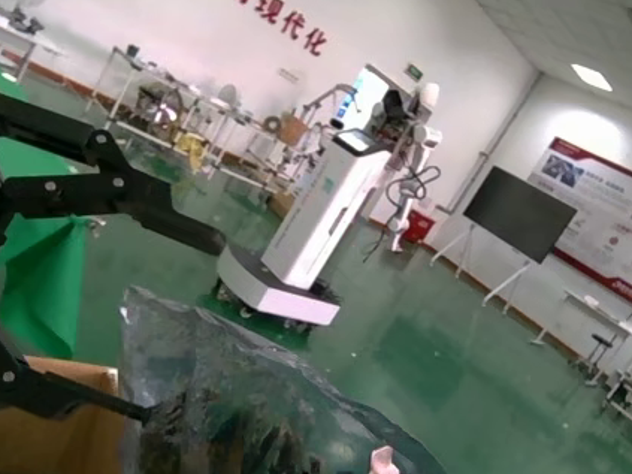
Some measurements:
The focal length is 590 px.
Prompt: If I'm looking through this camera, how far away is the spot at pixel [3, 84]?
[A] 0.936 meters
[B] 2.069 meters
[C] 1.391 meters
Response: [B]

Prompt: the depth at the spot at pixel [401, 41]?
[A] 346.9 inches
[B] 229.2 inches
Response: [A]

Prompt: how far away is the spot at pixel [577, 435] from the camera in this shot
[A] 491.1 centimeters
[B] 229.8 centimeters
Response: [A]

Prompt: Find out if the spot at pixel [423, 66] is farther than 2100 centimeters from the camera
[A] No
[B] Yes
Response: [A]

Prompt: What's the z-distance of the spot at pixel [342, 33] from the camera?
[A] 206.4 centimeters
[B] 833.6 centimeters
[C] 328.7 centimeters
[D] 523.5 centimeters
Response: [B]

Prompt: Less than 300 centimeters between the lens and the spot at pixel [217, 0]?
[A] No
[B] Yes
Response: [A]

